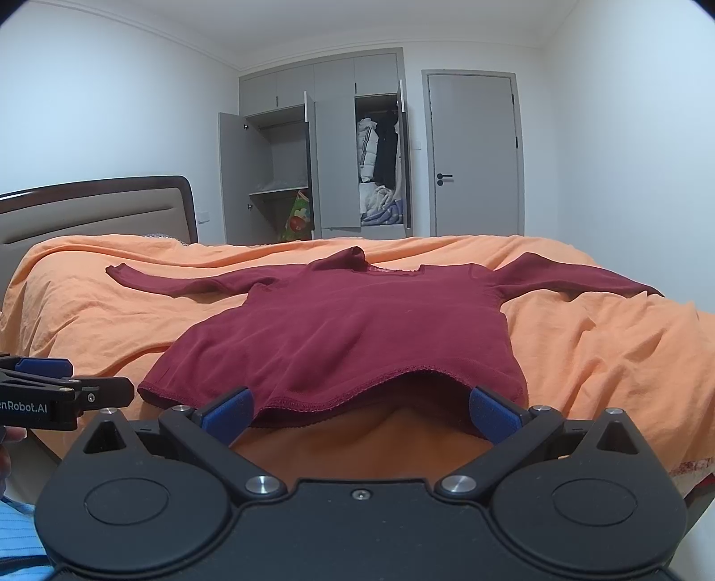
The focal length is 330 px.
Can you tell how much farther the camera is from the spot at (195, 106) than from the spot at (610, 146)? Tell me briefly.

I'd say 2.5 ft.

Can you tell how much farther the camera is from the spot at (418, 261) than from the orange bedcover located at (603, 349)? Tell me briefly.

I'd say 1.9 ft.

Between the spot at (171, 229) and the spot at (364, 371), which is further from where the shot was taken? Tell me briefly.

The spot at (171, 229) is further.

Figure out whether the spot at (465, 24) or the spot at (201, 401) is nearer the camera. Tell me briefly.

The closer one is the spot at (201, 401).

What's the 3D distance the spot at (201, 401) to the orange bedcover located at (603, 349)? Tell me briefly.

roughly 1.2 ft

